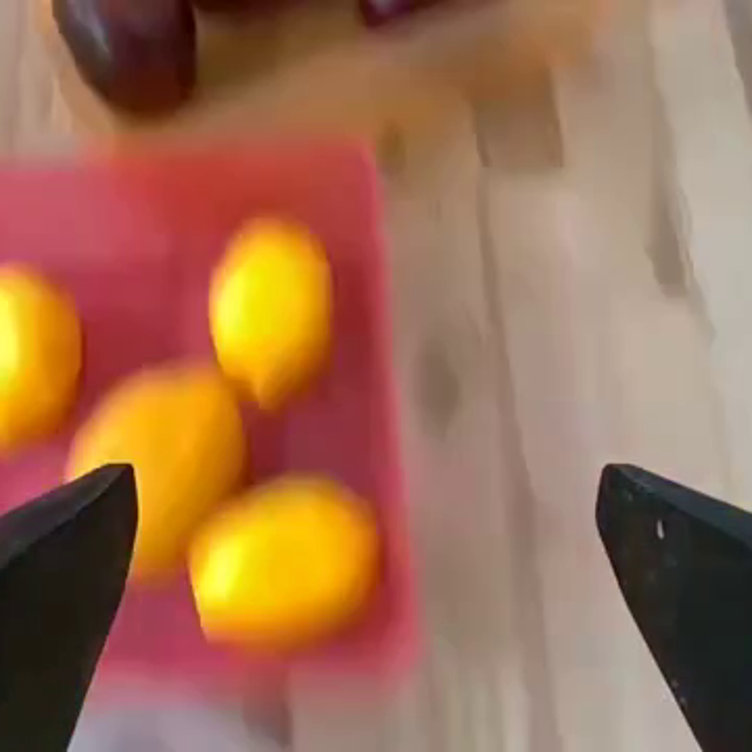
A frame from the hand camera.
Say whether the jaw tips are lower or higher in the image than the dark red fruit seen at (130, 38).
lower
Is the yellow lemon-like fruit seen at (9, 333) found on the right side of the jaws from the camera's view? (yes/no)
no
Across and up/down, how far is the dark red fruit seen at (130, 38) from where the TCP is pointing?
0.09 meters left; 0.09 meters up
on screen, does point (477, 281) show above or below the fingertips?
above
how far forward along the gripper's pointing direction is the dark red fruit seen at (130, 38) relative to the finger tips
0.21 meters
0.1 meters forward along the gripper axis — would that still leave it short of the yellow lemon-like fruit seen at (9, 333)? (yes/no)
yes
